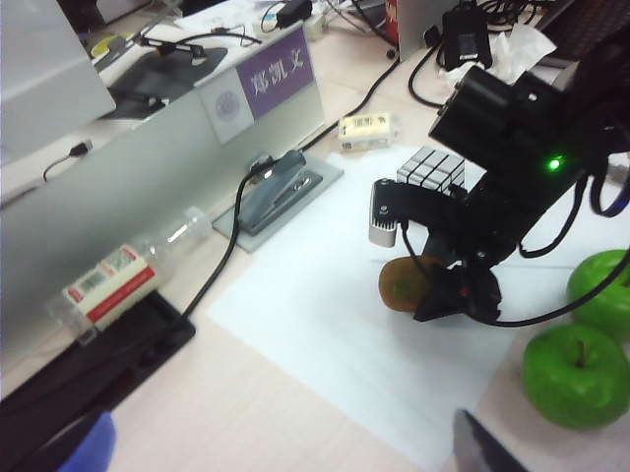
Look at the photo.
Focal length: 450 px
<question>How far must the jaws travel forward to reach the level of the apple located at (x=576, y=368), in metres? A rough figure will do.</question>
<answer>0.19 m</answer>
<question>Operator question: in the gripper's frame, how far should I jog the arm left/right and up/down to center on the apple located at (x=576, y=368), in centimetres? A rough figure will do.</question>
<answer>right: 20 cm; down: 17 cm</answer>
